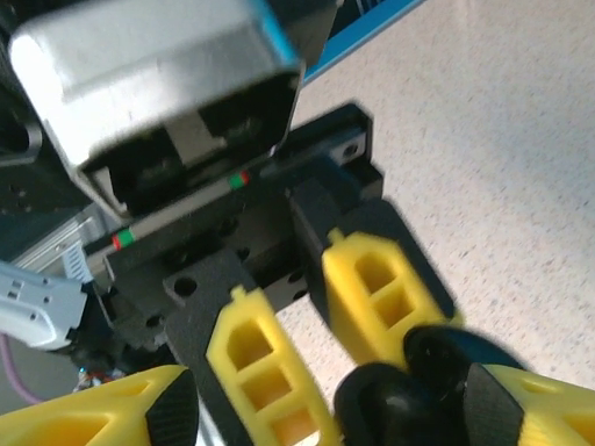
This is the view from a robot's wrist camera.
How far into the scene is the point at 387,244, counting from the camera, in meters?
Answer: 0.124 meters
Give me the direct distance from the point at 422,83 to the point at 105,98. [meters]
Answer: 0.651 meters
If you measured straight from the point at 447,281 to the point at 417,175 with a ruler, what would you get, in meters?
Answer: 0.151 meters
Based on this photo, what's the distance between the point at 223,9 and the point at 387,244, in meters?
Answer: 0.074 meters
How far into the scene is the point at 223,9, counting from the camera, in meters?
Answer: 0.074 meters
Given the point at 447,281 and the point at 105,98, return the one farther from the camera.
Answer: The point at 447,281
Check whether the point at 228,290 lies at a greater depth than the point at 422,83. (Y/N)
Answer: N
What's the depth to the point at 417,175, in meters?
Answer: 0.579 meters
